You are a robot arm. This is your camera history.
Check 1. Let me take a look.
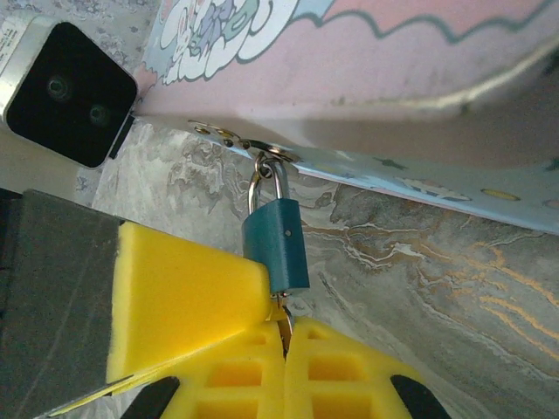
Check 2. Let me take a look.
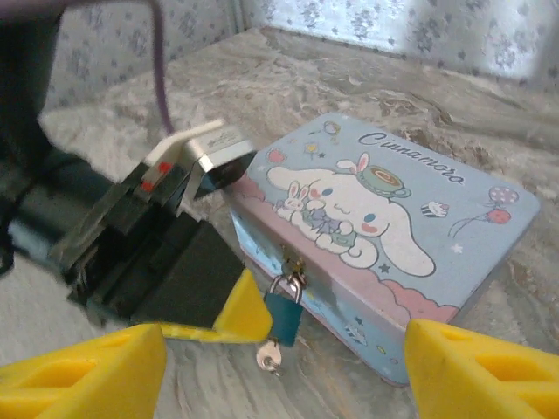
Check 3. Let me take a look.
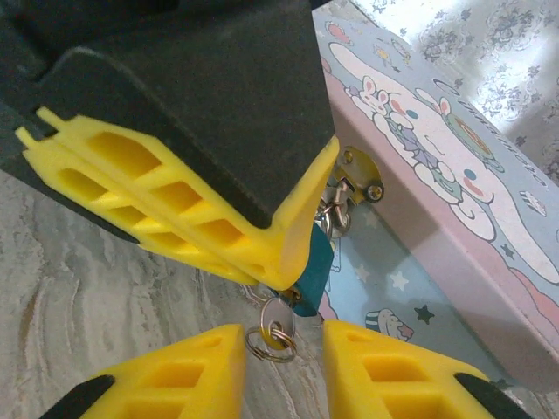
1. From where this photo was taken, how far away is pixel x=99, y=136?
Its depth is about 50 mm.
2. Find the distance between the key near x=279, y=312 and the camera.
Its depth is about 97 mm.
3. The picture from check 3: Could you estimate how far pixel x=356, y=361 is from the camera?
Looks like 69 mm.
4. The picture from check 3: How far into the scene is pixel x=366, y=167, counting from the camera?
I'd estimate 115 mm.
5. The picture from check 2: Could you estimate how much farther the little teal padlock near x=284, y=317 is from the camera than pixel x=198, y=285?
Just about 30 mm.
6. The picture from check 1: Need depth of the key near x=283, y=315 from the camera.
Looks like 91 mm.
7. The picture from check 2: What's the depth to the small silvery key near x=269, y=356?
186 mm or so.
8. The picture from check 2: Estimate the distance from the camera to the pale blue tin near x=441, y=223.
That's 195 mm.
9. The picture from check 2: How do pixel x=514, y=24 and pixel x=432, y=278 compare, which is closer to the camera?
Pixel x=432, y=278, I think.
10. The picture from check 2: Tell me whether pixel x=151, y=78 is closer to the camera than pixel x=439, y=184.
No.
